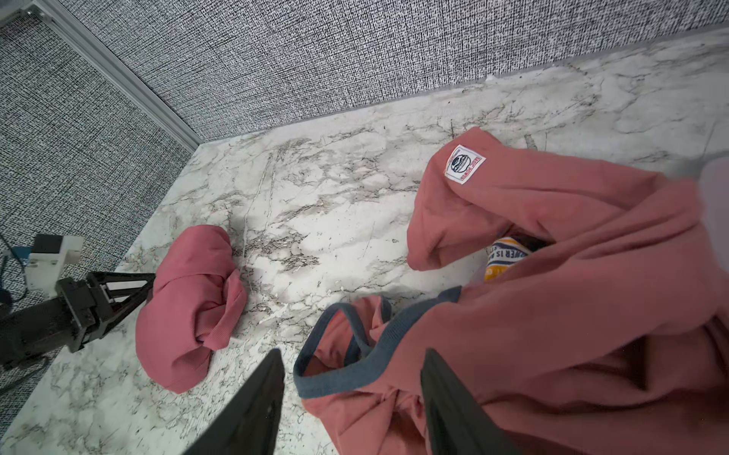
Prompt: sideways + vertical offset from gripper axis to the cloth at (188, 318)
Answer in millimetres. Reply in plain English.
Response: The gripper should go 202 millimeters left and 157 millimeters down.

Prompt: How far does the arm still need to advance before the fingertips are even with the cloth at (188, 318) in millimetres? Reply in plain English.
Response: Approx. 170 millimeters.

